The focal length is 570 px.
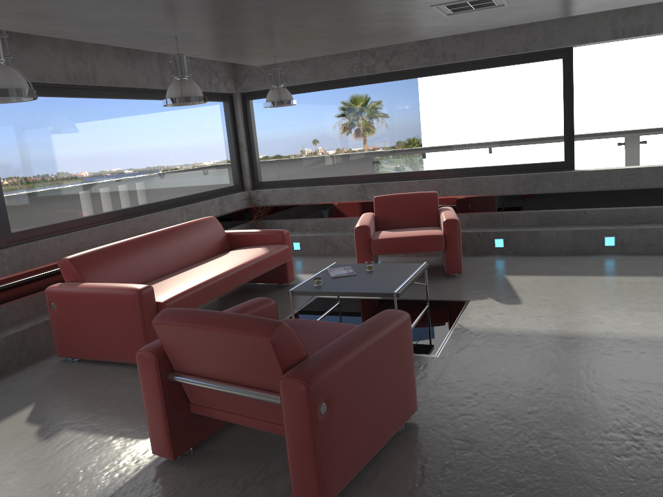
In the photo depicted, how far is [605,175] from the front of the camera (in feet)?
23.0

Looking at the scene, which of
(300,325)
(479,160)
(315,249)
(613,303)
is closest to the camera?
(300,325)

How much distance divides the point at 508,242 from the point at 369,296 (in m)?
3.29

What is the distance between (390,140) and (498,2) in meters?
3.38

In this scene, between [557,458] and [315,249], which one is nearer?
[557,458]

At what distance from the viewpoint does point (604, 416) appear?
3215 mm

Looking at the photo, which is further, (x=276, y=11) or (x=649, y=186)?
(x=649, y=186)

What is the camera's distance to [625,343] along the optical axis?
13.7 ft

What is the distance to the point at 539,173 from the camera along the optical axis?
7340 mm

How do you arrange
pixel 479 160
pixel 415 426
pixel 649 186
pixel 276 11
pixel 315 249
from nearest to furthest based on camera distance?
pixel 415 426, pixel 276 11, pixel 649 186, pixel 479 160, pixel 315 249

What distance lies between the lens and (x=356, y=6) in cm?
444

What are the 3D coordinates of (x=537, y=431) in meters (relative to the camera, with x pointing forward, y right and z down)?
(3.13, 1.12, 1.00)

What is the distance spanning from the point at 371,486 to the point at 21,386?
123 inches

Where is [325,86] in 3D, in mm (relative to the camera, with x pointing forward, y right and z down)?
(8284, -89, -2340)

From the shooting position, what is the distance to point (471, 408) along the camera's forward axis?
11.3 feet

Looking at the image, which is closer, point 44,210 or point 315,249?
point 44,210

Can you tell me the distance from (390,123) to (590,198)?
9.22ft

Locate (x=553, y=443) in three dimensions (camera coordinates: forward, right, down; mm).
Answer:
(2998, 1161, 1019)

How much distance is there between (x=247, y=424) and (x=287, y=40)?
13.1ft

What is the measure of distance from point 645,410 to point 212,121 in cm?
681

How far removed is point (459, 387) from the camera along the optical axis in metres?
3.74

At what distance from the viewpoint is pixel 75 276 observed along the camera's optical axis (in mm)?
4912

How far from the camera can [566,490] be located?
2.62 m
